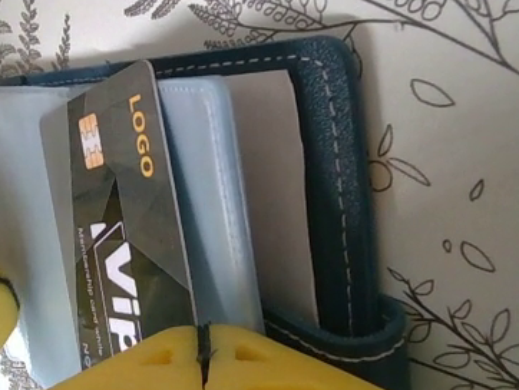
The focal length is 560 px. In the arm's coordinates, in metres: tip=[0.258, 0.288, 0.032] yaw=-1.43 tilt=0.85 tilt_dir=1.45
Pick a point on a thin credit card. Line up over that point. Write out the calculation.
Thin credit card: at (129, 264)
Spot straight below the gripper: (283, 308)
Error right in the picture ≈ -0.023 m
Error up in the picture ≈ 0.008 m
Picture right, in the arm's axes = (cos(yaw), sin(yaw)) = (cos(-1.43), sin(-1.43)) = (0.140, -0.990)
Picture up, in the arm's axes = (-sin(yaw), cos(yaw)) = (0.990, 0.140)
Move = error right · picture right + error up · picture up = -0.023 · (0.140, -0.990) + 0.008 · (0.990, 0.140) = (0.005, 0.024) m
New position = tip + move = (0.258, 0.288) + (0.005, 0.024) = (0.263, 0.312) m
Distance to move = √(0.005² + 0.024²) = 0.025 m
Lined up before moving (within 0.02 m)? 0.025 ≥ 0.02, so no
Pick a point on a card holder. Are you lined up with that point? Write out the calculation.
Card holder: at (359, 336)
Spot straight below the gripper: (283, 308)
Error right in the picture ≈ 0.020 m
Error up in the picture ≈ 0.006 m, ignoring height (the point only appears below the landing spot because of the viewpoint)
Picture right, in the arm's axes = (cos(yaw), sin(yaw)) = (cos(-1.43), sin(-1.43)) = (0.140, -0.990)
Picture up, in the arm's axes = (-sin(yaw), cos(yaw)) = (0.990, 0.140)
Move = error right · picture right + error up · picture up = 0.020 · (0.140, -0.990) + 0.006 · (0.990, 0.140) = (0.009, -0.019) m
New position = tip + move = (0.258, 0.288) + (0.009, -0.019) = (0.267, 0.269) m
Distance to move = √(0.009² + (-0.019)²) = 0.021 m
Lined up (within 0.02 m)? 0.021 ≥ 0.02, so no
